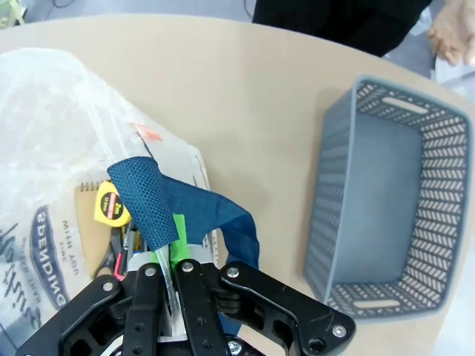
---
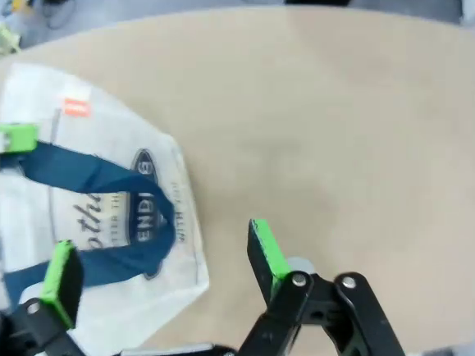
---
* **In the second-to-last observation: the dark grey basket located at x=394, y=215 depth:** 0.39 m
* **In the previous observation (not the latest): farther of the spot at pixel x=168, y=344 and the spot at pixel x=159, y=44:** The spot at pixel x=159, y=44
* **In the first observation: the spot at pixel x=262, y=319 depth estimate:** 0.10 m
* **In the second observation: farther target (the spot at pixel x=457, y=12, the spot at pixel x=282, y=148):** The spot at pixel x=457, y=12
